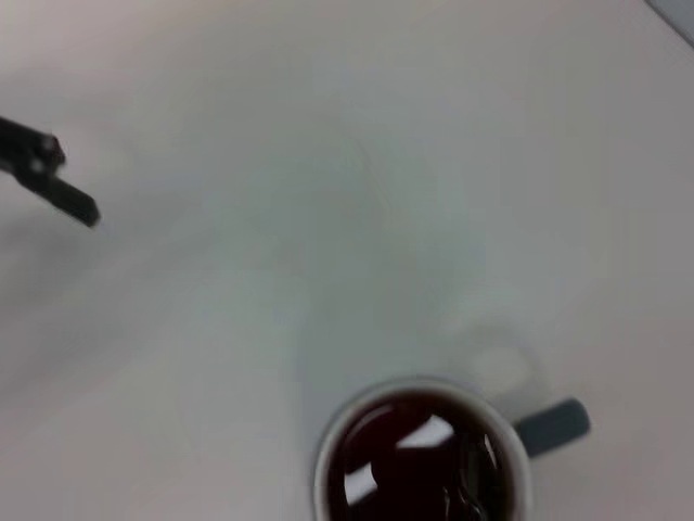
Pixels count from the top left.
### Which is nearer to the camera, would you say: the surface at (671, 16) or the surface at (659, 369)?
The surface at (659, 369).

### Report the depth value at the surface at (337, 159). [cm]
About 38.5cm.

### the surface at (585, 417) further than 10cm from cam
Answer yes or no.
Yes.

